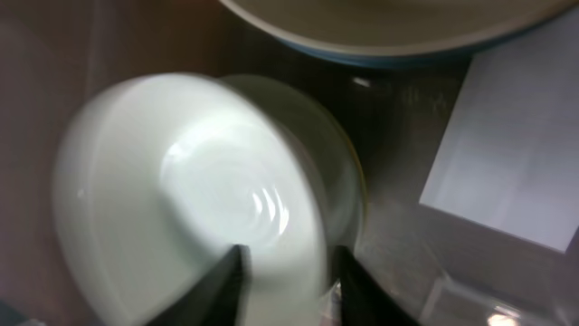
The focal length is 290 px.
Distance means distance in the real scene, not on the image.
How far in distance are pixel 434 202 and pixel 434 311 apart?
0.070 metres

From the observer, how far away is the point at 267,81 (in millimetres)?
192

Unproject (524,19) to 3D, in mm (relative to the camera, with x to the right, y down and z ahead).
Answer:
(60, -36, 74)

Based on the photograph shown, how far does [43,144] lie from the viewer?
0.295 meters

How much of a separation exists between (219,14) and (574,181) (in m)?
0.226

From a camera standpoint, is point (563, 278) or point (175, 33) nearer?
point (563, 278)

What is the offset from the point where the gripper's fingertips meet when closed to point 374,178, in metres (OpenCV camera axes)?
(0.054, -0.024, 0.085)

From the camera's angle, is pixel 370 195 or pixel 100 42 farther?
pixel 100 42

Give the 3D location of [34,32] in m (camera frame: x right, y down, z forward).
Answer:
(-0.237, -0.122, 0.274)

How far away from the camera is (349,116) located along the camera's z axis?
0.179 m

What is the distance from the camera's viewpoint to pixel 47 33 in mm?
268

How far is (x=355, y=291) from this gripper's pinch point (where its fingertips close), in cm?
2.5

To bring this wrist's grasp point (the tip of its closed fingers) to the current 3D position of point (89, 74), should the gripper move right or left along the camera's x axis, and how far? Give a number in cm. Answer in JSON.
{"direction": "left", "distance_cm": 17.4}

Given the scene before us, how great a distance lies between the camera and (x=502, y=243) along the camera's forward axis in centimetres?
16.0

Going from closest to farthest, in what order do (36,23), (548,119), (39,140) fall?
(548,119)
(36,23)
(39,140)

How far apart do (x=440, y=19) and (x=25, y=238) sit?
0.450m

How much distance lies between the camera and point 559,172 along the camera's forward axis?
0.145 meters

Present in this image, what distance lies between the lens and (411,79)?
0.163m

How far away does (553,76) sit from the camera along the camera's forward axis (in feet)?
0.459

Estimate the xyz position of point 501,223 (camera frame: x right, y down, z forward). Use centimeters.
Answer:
(11.7, 3.3, 15.8)

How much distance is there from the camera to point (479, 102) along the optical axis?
15.1cm

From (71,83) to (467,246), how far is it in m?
0.338

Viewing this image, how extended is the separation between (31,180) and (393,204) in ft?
1.202

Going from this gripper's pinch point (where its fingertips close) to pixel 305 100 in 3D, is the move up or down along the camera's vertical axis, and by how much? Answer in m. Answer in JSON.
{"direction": "up", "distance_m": 0.073}

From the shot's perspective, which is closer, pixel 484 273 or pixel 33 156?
pixel 484 273

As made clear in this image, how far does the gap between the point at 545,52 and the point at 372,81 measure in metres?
0.081

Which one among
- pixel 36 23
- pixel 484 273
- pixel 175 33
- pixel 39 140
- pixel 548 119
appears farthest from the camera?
pixel 39 140
